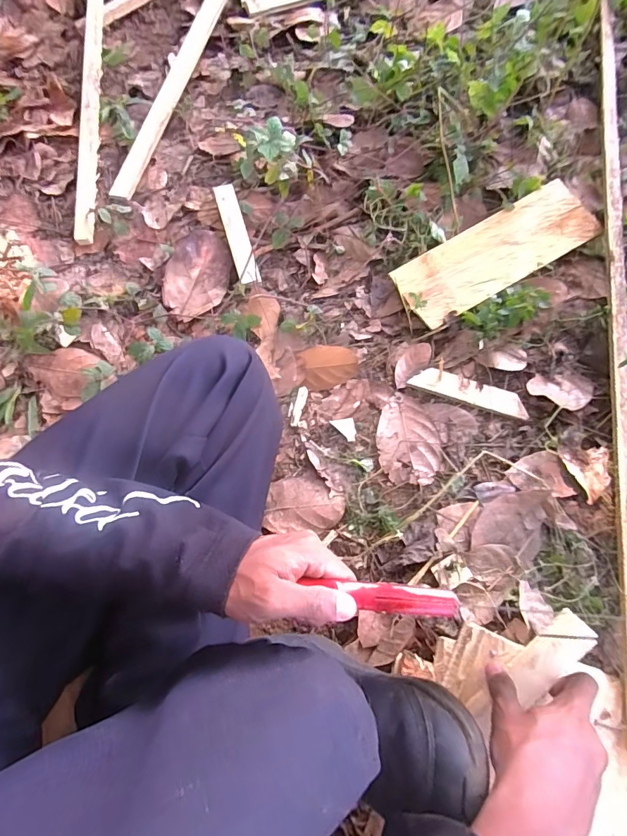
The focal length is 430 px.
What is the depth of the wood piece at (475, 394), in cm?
58.8
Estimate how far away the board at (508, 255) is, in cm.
64.2
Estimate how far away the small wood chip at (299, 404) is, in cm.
61.0
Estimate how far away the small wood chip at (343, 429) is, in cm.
58.7
